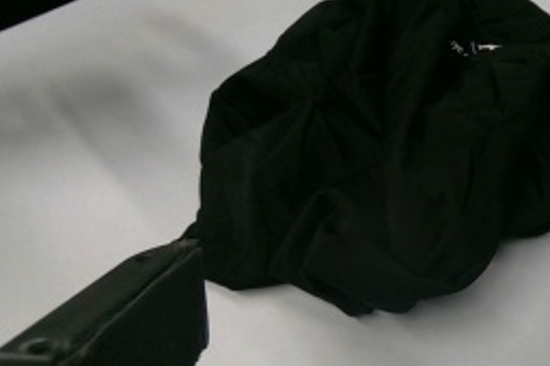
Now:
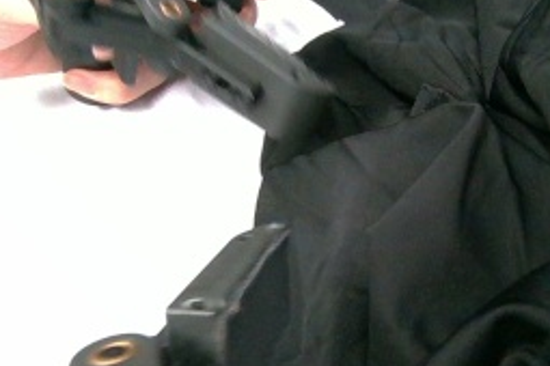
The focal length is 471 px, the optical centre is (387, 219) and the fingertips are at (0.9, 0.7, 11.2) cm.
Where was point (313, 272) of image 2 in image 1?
[237, 200]
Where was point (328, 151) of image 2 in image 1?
[239, 139]
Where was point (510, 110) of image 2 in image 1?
[333, 104]
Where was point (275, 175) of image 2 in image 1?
[210, 158]
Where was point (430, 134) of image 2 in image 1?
[286, 120]
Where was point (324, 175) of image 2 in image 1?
[237, 151]
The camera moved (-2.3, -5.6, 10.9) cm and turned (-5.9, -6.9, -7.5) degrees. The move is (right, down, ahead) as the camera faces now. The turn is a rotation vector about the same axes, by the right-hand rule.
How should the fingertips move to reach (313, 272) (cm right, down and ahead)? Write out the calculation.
Same point in image 1: (237, 200)
Lens distortion: small
With the camera's turn undone = (237, 200) rotated by (5.9, 6.9, 7.5) degrees = (303, 137)
Disparity in y = 137 - 272 = -135 px
Pixels from centre = 137 - 219 = -82 px
Depth = (focal length * move down - pixels from centre * move ahead) / disparity = (471 * (-5.6) - (-82) * 10.9) / (-135) = (-2637.6 - (-893.8)) / (-135) = -1743.8 / (-135) = 12.9 cm
Right of the camera = (x - centre x) * depth / focal length = (313 - 387) * 12.9 / 471 = -2.0 cm
Down from the camera = (y - centre y) * depth / focal length = (272 - 219) * 12.9 / 471 = 1.5 cm
From the fingertips = (right, down, depth) - fingertips = (-2.0, 1.5, 12.9) - (0.9, 0.7, 11.2) = (-2.9, 0.8, 1.7) cm
Between the fingers? maybe
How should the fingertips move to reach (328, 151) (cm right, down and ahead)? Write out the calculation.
Same point in image 1: (239, 139)
Lens distortion: small
With the camera's turn undone = (239, 139) rotated by (5.9, 6.9, 7.5) degrees = (311, 76)
Disparity in y = 76 - 151 = -75 px
Pixels from centre = 76 - 219 = -143 px
Depth = (focal length * move down - pixels from centre * move ahead) / disparity = (471 * (-5.6) - (-143) * 10.9) / (-75) = (-2637.6 - (-1558.7)) / (-75) = -1078.9 / (-75) = 14.4 cm
Right of the camera = (x - centre x) * depth / focal length = (328 - 387) * 14.4 / 471 = -1.8 cm
Down from the camera = (y - centre y) * depth / focal length = (151 - 219) * 14.4 / 471 = -2.1 cm
From the fingertips = (right, down, depth) - fingertips = (-1.8, -2.1, 14.4) - (0.9, 0.7, 11.2) = (-2.7, -2.8, 3.2) cm
Between the fingers? no
